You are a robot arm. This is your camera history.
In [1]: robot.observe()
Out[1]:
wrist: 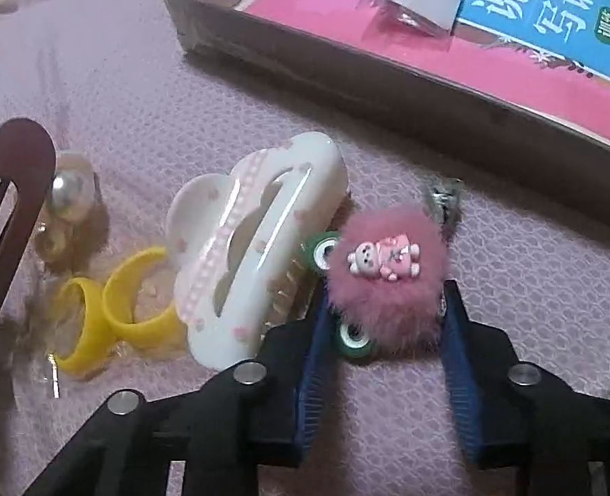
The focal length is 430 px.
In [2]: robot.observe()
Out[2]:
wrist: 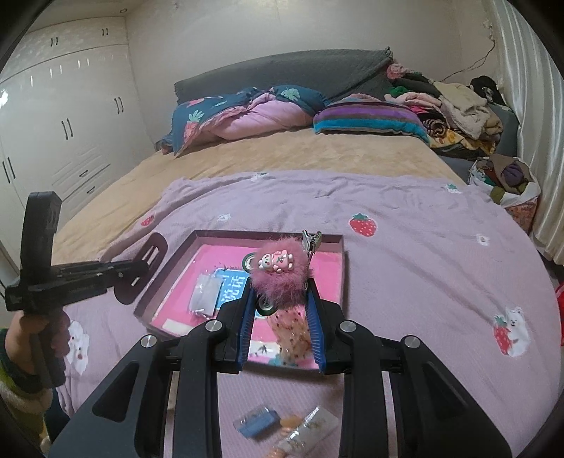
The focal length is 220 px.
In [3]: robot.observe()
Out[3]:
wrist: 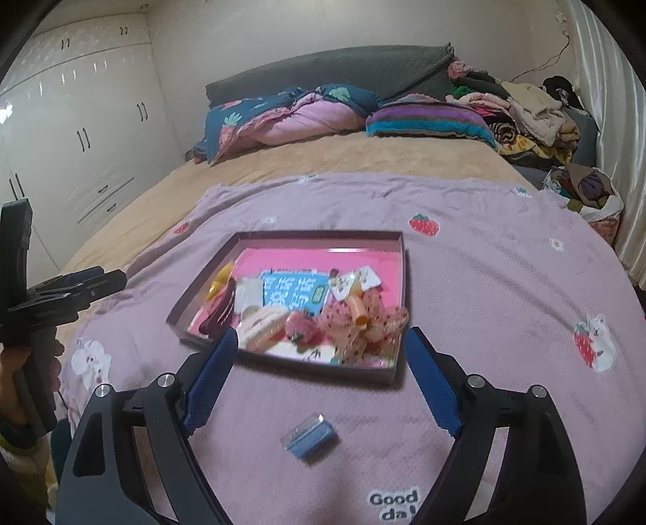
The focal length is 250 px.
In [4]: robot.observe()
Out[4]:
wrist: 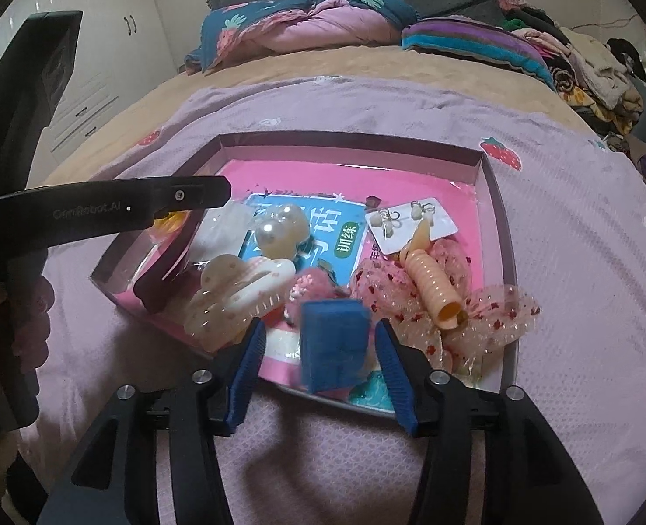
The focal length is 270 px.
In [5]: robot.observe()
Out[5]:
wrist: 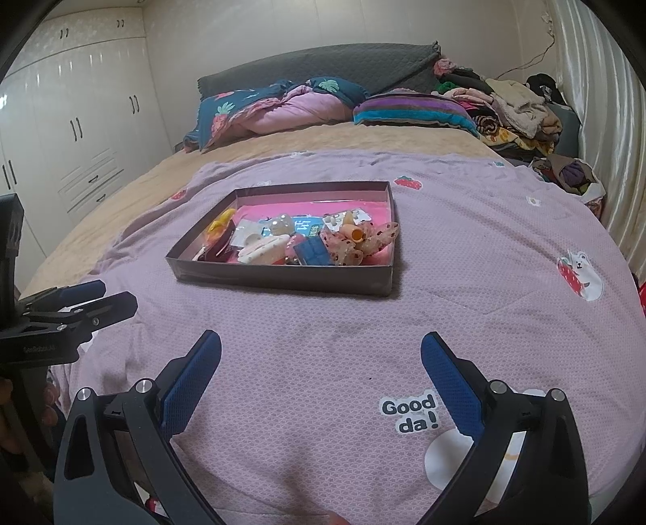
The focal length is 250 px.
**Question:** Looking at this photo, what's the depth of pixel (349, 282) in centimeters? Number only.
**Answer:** 25

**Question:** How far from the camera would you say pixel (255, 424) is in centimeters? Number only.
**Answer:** 17

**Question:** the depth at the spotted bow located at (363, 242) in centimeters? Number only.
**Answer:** 27

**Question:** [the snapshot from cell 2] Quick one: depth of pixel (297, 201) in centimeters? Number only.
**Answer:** 51

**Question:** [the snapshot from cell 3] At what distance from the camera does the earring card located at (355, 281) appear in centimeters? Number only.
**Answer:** 31

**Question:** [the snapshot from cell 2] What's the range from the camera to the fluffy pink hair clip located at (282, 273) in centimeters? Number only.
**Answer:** 11

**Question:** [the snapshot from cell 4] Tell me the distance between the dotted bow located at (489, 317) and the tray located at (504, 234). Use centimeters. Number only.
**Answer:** 8

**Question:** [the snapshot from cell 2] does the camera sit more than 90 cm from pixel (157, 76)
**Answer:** yes

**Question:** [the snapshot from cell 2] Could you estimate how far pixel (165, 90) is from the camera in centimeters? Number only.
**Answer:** 192

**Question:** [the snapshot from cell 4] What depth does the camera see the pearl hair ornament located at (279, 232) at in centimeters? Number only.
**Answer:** 17

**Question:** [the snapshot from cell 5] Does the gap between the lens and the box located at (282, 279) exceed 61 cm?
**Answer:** no

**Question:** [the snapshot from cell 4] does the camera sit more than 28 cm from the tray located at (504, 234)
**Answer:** no

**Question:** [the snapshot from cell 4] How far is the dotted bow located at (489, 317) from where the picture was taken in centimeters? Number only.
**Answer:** 11

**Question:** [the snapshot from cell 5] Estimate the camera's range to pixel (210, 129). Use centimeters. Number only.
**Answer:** 116

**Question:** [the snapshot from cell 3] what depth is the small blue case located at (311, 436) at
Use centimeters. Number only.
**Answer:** 18

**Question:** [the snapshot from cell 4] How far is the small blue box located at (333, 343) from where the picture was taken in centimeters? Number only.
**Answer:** 11

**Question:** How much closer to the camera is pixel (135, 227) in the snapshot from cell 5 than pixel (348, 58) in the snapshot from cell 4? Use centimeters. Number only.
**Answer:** 19

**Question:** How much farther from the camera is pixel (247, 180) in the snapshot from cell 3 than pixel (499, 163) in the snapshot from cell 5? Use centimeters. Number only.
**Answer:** 30

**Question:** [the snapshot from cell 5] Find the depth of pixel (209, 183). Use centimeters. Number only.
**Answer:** 61

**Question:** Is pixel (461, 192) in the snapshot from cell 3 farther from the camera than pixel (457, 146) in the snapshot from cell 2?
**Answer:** no

